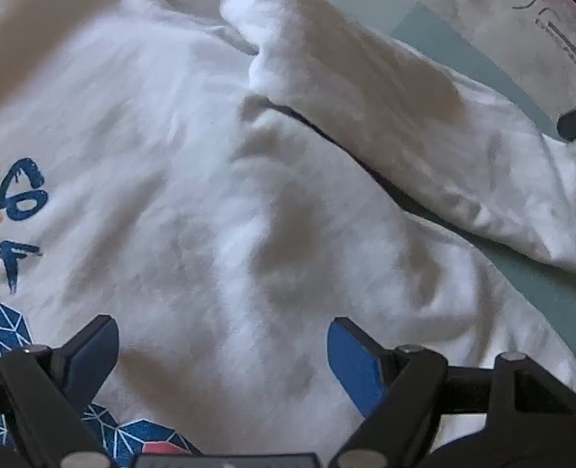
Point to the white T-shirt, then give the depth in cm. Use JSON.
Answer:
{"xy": [166, 193], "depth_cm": 19.3}

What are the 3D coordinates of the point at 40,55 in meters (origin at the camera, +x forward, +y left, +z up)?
(0.199, 0.121, 0.089)

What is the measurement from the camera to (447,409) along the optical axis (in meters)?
0.09

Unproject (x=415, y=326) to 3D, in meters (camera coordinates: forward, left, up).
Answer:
(0.208, -0.059, -0.042)

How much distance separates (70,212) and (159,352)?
0.221 feet

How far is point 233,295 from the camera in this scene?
0.613ft

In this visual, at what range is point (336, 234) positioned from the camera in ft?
0.67

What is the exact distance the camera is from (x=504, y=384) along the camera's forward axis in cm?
8.2

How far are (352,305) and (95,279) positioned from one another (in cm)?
10.6

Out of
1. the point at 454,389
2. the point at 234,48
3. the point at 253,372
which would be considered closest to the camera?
the point at 454,389

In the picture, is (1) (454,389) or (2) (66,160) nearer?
(1) (454,389)

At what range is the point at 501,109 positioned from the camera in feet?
0.94

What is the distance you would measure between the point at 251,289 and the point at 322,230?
40mm

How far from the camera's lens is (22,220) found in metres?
0.17

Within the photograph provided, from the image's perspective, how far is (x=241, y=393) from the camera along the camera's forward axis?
179mm

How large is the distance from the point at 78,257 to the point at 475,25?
34.7 centimetres

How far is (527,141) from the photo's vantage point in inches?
11.08

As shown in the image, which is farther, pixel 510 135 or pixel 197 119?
pixel 510 135
